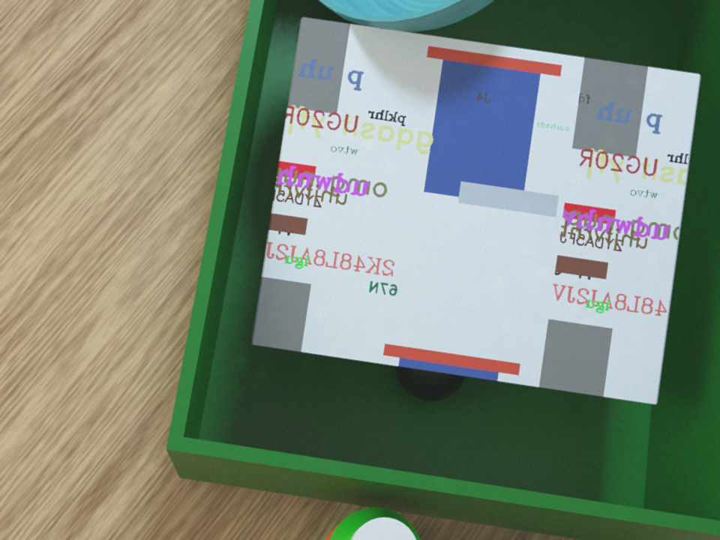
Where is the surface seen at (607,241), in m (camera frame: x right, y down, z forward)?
(0.120, -0.014, 0.588)

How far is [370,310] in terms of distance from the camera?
0.587m

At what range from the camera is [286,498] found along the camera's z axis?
65.6 centimetres

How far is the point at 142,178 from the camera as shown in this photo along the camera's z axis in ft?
2.287

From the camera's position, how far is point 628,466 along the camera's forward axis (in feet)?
2.214

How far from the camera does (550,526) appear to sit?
618 millimetres

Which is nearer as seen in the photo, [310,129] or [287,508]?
[310,129]

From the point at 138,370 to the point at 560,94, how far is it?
271 millimetres

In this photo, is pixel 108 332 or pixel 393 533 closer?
pixel 393 533

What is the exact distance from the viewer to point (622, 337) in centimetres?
58.5

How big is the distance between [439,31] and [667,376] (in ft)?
0.807

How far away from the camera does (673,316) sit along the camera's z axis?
672 mm

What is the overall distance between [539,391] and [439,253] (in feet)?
0.445

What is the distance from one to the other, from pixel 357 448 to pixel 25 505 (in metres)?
0.178

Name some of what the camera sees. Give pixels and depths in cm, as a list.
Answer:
- box [477, 210]: 58.9 cm

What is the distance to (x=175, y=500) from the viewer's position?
2.133 ft

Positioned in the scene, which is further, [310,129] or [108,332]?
[108,332]

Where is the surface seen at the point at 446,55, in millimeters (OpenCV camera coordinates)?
(42, -105, 594)
